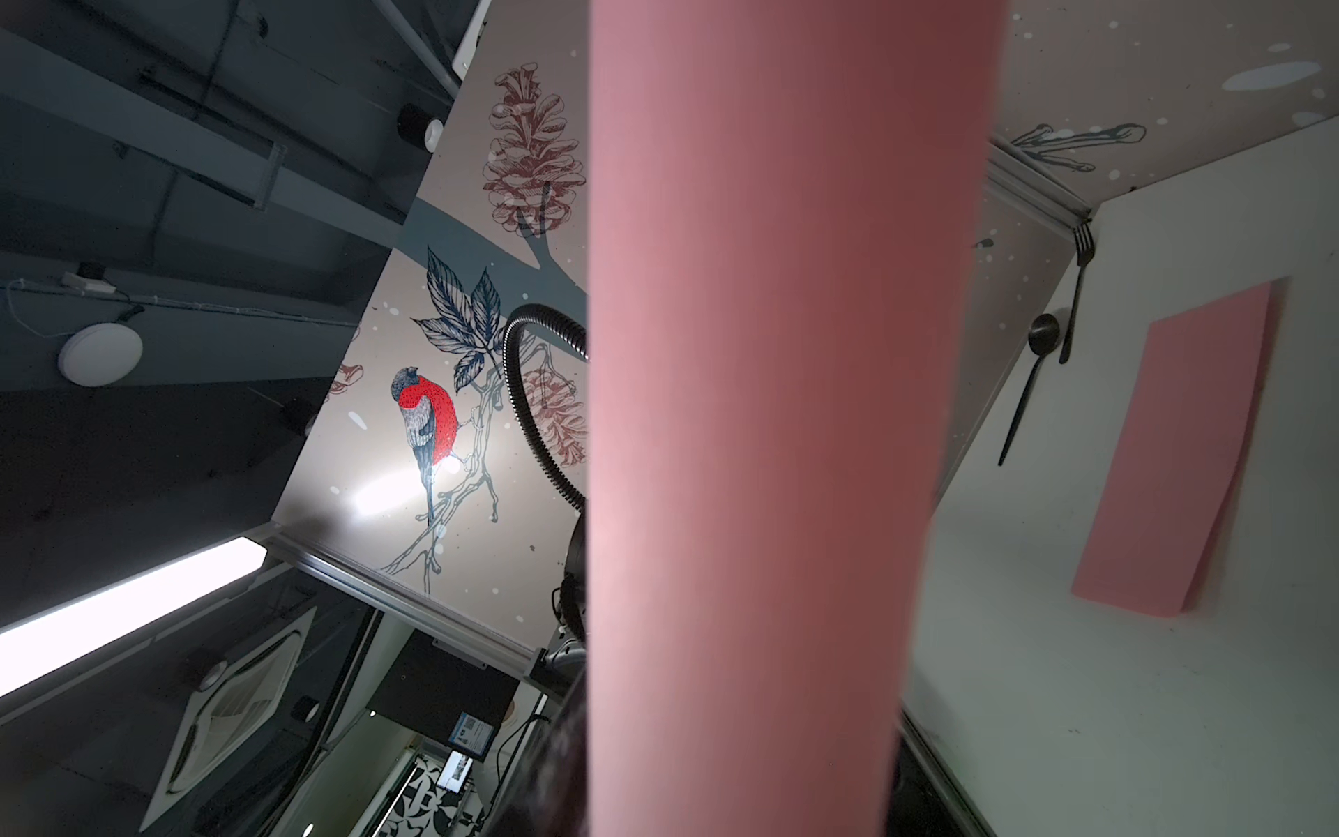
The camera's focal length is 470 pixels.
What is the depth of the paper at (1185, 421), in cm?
43.7
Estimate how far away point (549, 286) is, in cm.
75.8
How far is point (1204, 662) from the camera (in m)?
0.354
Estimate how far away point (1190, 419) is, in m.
0.437
